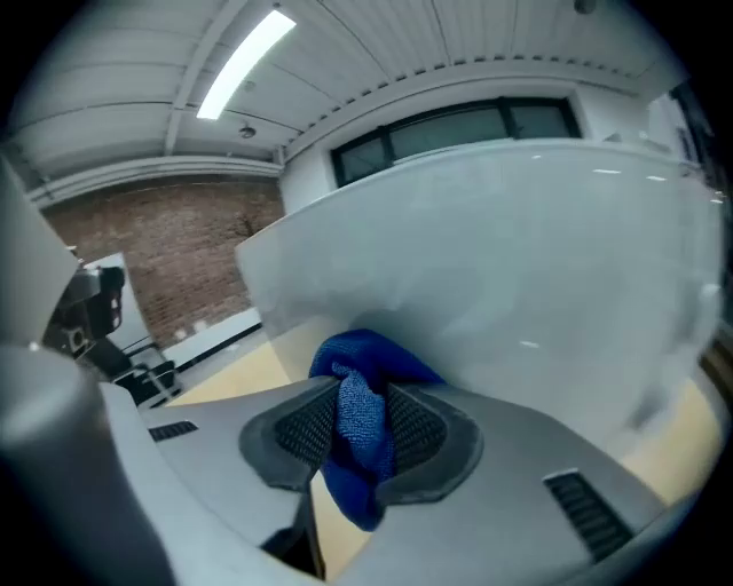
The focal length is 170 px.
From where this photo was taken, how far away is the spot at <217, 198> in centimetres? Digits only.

198

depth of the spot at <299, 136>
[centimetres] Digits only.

219

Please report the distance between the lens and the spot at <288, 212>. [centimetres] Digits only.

298

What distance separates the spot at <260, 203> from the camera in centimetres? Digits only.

259

